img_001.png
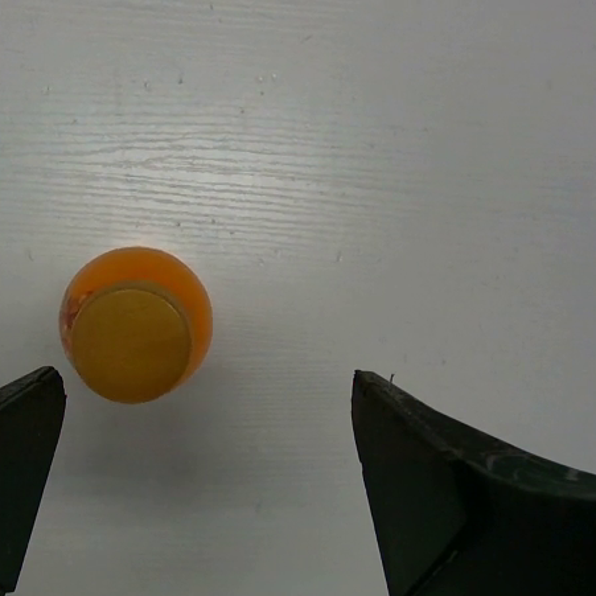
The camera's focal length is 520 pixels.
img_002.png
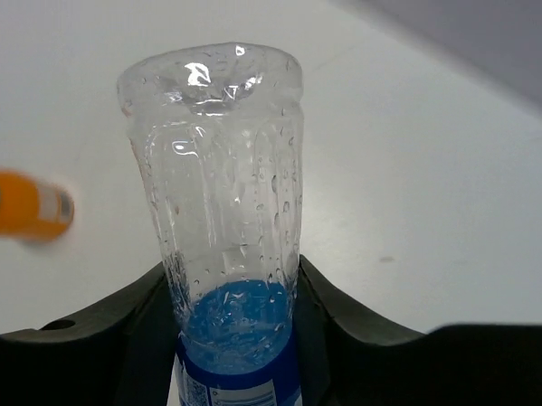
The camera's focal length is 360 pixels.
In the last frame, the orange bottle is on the left.
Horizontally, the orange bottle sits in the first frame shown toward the left.
